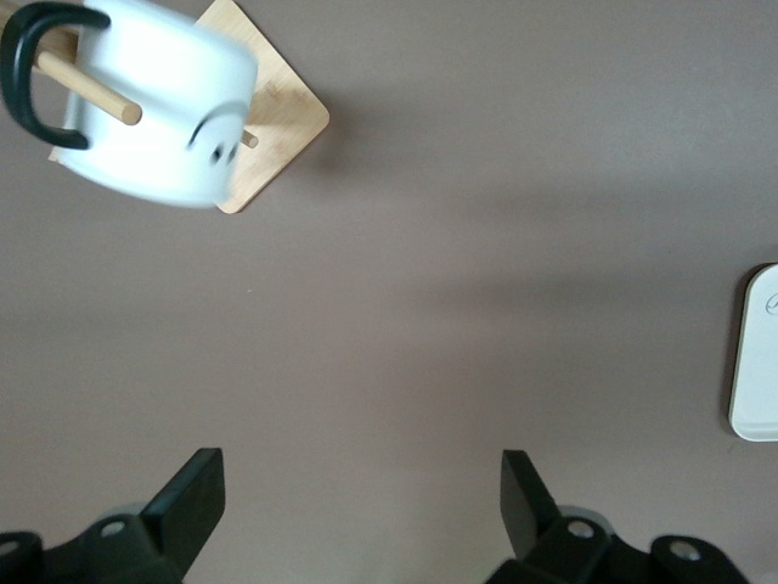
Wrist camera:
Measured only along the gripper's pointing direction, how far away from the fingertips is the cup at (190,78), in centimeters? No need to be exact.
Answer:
approx. 8 cm
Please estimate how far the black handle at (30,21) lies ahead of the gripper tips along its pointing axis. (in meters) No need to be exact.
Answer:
approx. 0.05 m
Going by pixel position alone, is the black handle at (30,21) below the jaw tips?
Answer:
no
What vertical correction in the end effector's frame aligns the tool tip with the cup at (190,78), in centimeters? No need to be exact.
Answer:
up 16 cm
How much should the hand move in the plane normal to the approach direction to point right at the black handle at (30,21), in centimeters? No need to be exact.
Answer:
left 14 cm and up 18 cm
